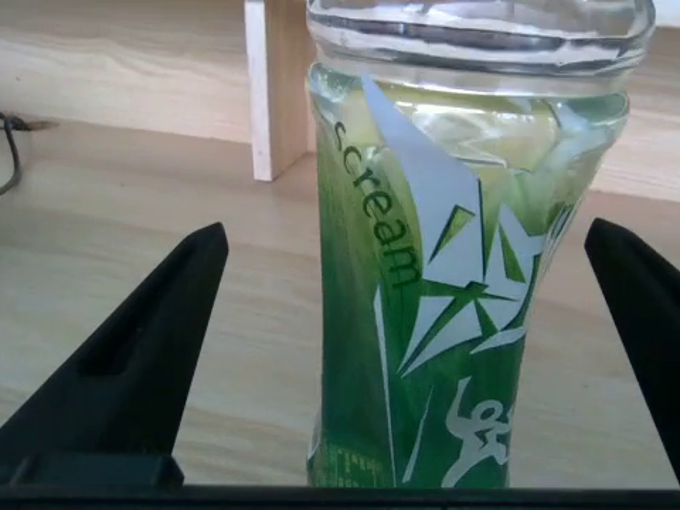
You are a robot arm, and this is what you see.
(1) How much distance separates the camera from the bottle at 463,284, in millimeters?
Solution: approximately 86 millimeters
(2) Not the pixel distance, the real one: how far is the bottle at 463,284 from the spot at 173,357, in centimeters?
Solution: approximately 5.6 centimeters
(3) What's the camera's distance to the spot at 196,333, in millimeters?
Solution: approximately 102 millimeters
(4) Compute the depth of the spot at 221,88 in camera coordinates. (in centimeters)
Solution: approximately 52.6 centimeters
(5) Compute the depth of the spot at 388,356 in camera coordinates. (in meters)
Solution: approximately 0.097 meters
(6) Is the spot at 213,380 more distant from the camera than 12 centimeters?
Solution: yep
